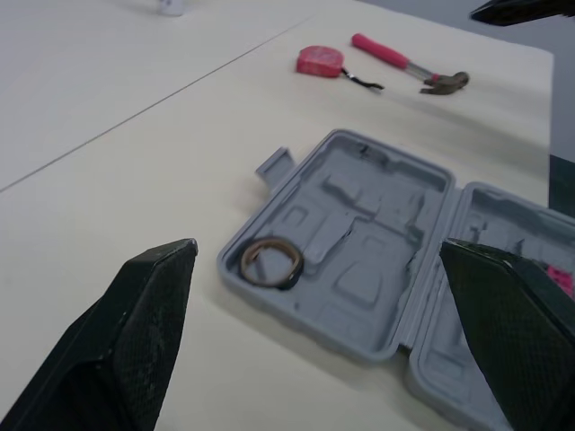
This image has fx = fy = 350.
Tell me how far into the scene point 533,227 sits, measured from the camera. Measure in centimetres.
28.6
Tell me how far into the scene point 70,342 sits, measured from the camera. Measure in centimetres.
5.8
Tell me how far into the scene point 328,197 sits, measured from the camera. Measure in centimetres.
29.0
